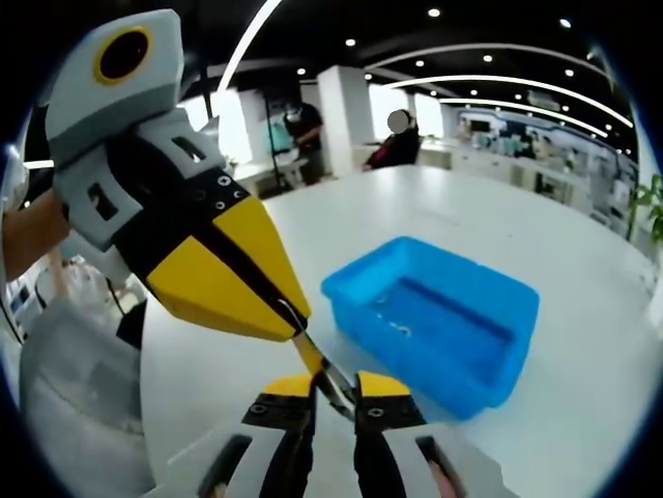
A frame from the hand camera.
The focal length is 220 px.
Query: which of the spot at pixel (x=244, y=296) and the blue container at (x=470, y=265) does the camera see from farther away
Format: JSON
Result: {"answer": "blue container at (x=470, y=265)"}
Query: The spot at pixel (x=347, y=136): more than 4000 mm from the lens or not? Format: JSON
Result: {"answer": false}
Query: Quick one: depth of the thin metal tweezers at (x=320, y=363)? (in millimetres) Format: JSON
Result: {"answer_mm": 86}
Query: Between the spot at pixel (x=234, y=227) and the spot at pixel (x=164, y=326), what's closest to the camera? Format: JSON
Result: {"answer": "spot at pixel (x=234, y=227)"}
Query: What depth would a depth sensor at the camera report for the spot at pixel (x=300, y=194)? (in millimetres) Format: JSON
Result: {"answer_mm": 729}
